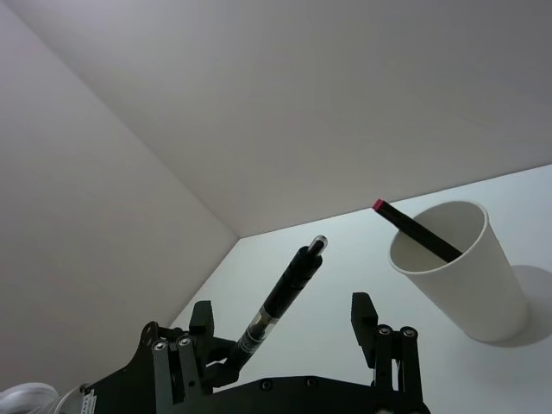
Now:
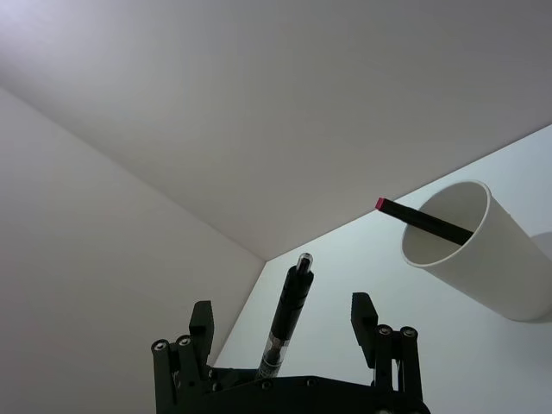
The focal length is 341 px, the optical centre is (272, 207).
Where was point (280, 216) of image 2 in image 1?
[265, 197]
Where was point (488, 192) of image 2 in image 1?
[486, 217]
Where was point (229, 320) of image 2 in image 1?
[193, 286]
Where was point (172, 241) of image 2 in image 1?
[150, 198]
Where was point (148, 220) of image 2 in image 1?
[130, 172]
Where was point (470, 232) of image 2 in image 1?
[458, 250]
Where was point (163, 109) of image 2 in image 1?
[171, 62]
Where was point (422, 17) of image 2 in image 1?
[458, 31]
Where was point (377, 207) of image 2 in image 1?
[374, 207]
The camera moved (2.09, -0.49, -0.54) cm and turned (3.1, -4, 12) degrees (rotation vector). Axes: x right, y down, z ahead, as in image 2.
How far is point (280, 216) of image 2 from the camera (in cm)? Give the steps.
In image 1: (265, 197)
Lens distortion: small
Corrected for the turn = (265, 197) rotated by (-3.1, 4, -12) degrees = (289, 215)
Parallax in x = 289 - 280 = 9 px, too small to triangulate
Depth by eye ~ 80.8 cm
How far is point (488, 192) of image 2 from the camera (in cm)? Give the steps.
In image 1: (486, 217)
Lens distortion: small
Corrected for the turn = (486, 217) rotated by (-3.1, 4, -12) degrees = (520, 187)
Parallax in x = 520 - 488 = 32 px
Pixels from centre = 520 - 272 = 248 px
Depth = (focal length * move right - pixels from centre * move ahead) / parallax = (341 * 2.09 - 248 * (-0.54)) / 32 = (712.69 - (-133.92)) / 32 = 846.61 / 32 = 26.5 cm
